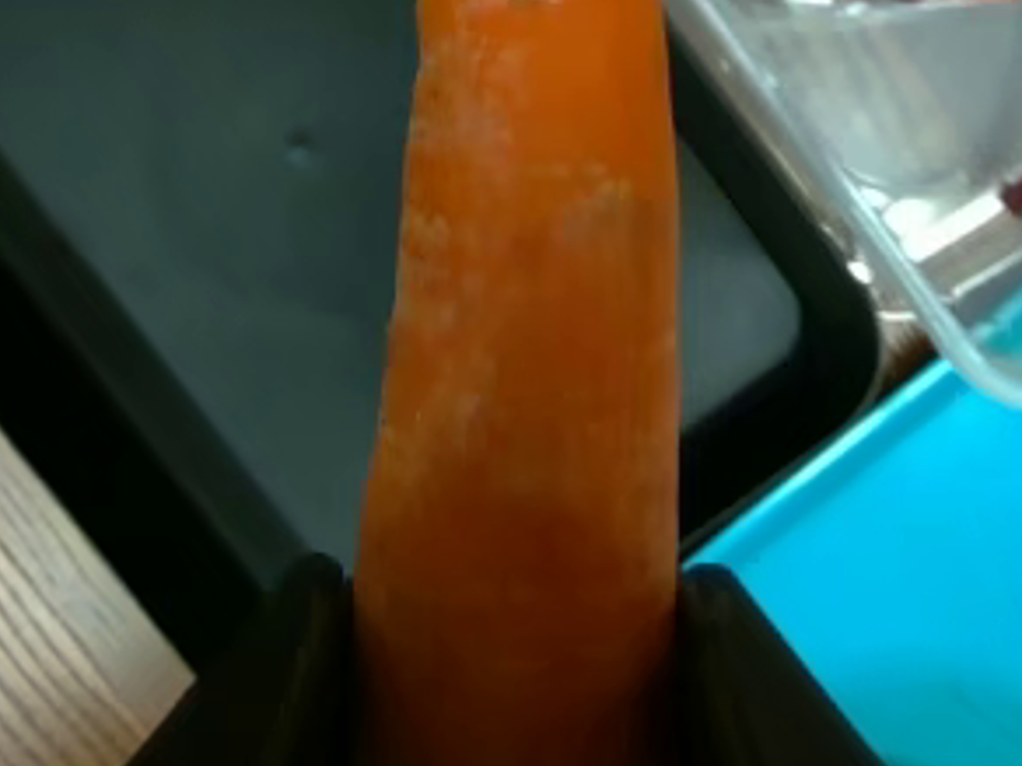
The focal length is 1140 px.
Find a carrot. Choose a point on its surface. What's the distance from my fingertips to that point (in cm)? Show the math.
Where the fingertips would meet: at (499, 618), depth ≈ 9.5 cm
Carrot: at (519, 526), depth ≈ 8.2 cm
Forward = object depth - fingertip depth = 8.2 - 9.5 = -1.3 cm
Right of the fingertips ≈ 0.2 cm
Down from the fingertips ≈ -1.1 cm
Total distance = sqrt(forward^2 + right^2 + down^2) = sqrt((-1.3)^2 + 0.2^2 + (-1.1)^2) = 1.7 cm
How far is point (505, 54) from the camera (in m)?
0.09
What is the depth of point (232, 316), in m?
0.31
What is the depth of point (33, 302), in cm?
30.9
